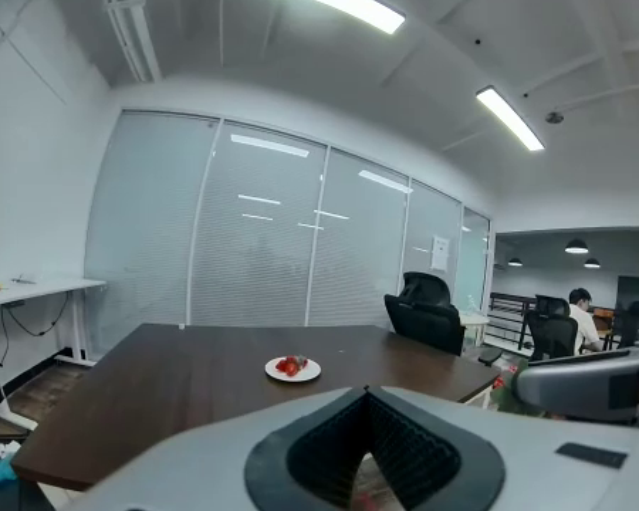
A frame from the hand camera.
real distance the surface at 205,215 to the surface at 318,117 ... 1.57m.
the surface at 368,349/the surface at 377,328 farther from lens ... The surface at 377,328.
sensor-to-surface at 429,88 distance ... 2.19m.
the surface at 205,215 camera distance ... 1.88m.
range to the surface at 318,117 ... 2.23m.
the surface at 430,242 camera distance ... 2.51m.
depth of the surface at 509,274 ... 4.17m.
